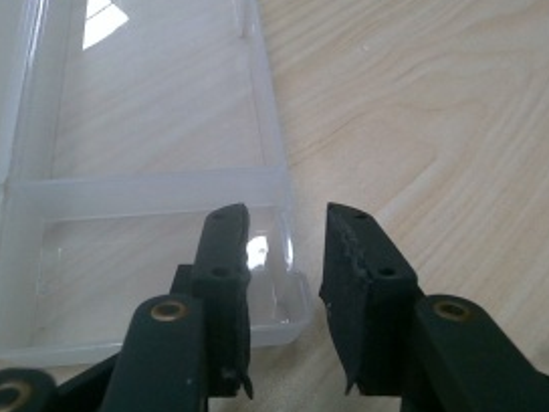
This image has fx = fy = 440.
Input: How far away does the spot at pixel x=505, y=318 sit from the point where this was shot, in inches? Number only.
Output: 4.9
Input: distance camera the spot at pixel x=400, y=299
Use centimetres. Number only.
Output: 7.5
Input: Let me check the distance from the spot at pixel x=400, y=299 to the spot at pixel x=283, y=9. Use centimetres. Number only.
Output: 14.4
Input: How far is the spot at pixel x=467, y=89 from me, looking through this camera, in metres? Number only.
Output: 0.168
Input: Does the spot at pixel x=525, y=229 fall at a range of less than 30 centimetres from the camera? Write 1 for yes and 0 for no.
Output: 1
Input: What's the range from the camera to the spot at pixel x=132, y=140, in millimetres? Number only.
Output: 142
